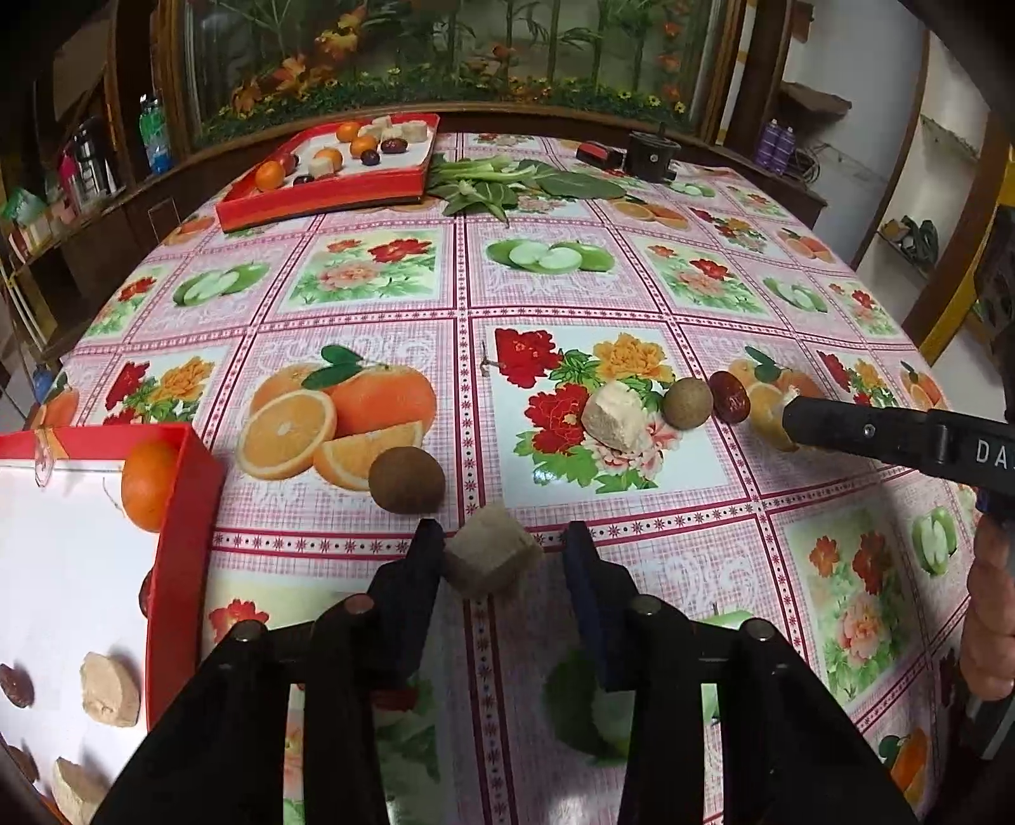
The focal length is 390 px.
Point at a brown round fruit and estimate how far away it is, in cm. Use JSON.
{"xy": [406, 476], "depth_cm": 12.0}
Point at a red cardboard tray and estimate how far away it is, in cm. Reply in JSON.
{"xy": [396, 179], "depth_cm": 26.4}
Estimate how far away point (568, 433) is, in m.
0.159
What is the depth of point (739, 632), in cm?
6.7
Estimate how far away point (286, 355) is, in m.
0.175
